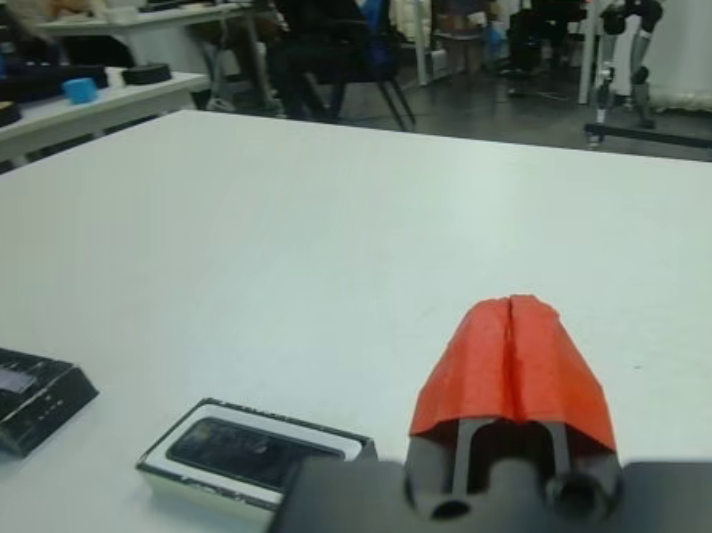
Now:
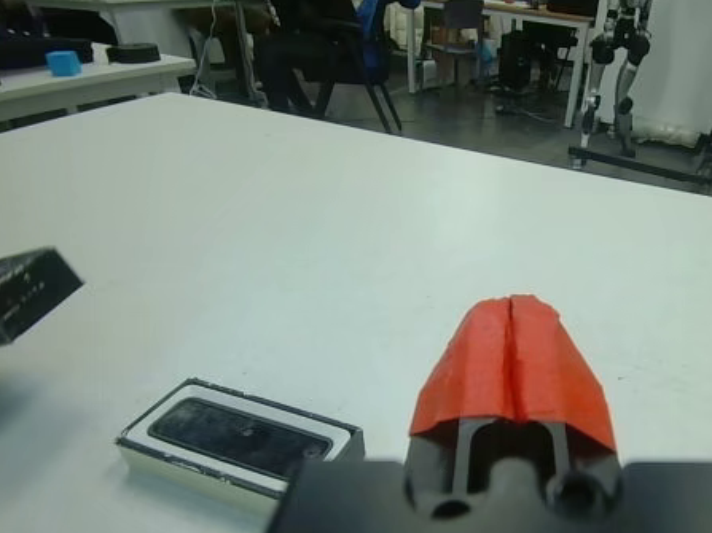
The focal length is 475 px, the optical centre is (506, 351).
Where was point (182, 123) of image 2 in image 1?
[194, 140]
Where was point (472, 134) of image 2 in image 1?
[486, 121]
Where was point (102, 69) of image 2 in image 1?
[118, 92]
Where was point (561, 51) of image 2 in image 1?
[571, 26]
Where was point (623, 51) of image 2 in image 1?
[635, 19]
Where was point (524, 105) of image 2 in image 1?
[537, 86]
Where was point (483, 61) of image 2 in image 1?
[493, 44]
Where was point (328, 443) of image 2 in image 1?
[340, 455]
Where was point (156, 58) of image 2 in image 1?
[168, 76]
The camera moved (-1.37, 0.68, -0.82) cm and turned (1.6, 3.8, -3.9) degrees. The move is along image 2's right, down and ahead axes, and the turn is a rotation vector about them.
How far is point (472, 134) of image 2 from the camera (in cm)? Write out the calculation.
In image 1: (486, 121)
Lens distortion: small
Corrected for the turn = (486, 121) rotated by (-1.6, -3.8, 3.9) degrees = (470, 134)
Shift in x = 470 − 472 = -2 px, too small to triangulate
Estimated depth ≈ 311.0 cm
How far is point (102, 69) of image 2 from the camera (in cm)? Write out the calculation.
In image 1: (118, 92)
Lens distortion: too large to triangulate
Estimated depth ≈ 92.0 cm
